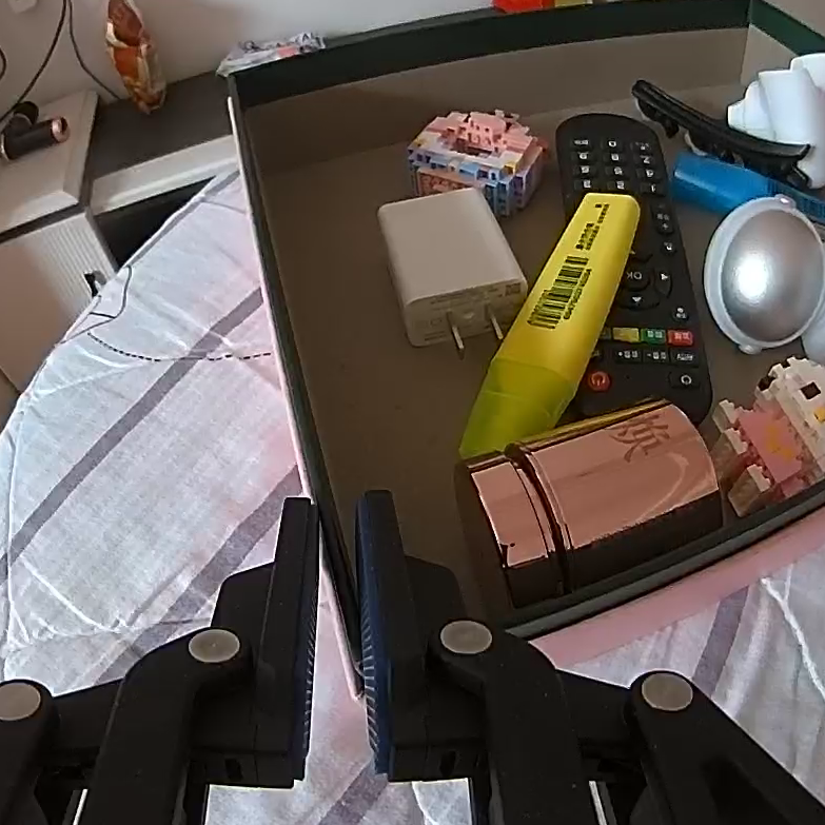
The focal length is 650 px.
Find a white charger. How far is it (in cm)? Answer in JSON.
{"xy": [446, 263], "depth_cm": 19.8}
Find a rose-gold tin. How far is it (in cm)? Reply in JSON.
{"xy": [598, 501], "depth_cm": 11.8}
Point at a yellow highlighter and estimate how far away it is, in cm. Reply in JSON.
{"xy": [567, 300], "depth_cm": 17.7}
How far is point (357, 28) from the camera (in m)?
1.139
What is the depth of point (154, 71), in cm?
102.4
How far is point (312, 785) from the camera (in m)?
0.128
